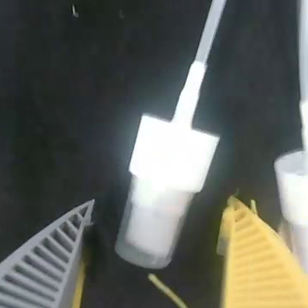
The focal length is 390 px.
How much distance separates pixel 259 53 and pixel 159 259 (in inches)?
3.04

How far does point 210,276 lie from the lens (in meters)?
0.135

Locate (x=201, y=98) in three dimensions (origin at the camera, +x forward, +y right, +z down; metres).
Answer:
(0.133, 0.016, -0.019)

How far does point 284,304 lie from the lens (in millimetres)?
87

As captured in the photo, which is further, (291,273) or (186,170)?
(186,170)

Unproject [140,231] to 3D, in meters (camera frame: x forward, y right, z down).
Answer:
(0.129, -0.004, 0.026)

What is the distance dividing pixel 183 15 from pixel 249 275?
0.086m

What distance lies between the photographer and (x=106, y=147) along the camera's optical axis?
133 mm

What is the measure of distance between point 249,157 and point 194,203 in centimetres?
2.4

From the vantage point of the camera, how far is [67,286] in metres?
0.095

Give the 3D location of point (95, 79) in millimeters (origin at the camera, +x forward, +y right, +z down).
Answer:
(133, -20, -26)

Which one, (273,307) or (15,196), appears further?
(15,196)

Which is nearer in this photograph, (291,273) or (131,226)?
(291,273)

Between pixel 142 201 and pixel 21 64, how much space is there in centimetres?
6.2

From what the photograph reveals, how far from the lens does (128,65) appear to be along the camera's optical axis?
5.23 inches

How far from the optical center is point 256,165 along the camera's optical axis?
134 mm

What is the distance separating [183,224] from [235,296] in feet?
0.144

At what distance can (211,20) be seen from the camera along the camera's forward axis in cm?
13.3

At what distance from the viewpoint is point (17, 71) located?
0.133 m

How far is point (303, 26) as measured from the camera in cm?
13.2

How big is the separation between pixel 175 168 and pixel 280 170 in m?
0.036
